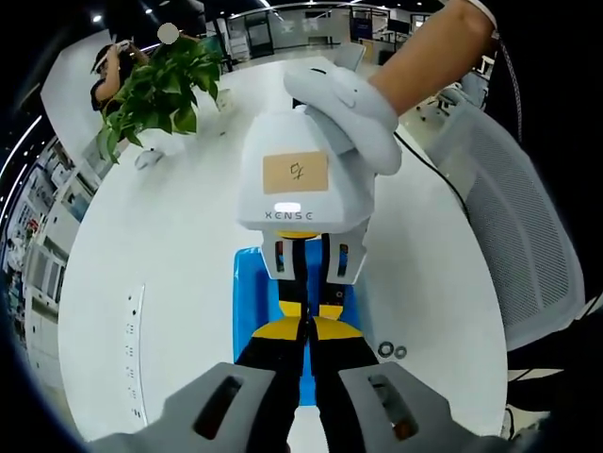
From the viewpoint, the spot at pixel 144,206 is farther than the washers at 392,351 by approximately 7.1 in.
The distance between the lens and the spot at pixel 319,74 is 2.4 in.
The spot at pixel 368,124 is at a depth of 2.5 in.
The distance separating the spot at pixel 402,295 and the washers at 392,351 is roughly 2.8 in.
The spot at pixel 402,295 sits 8.5 in from the camera.
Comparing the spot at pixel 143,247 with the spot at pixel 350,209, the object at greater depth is the spot at pixel 143,247.
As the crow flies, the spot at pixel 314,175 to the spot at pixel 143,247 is 15.7 in.
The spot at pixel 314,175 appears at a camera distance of 2.9 in.
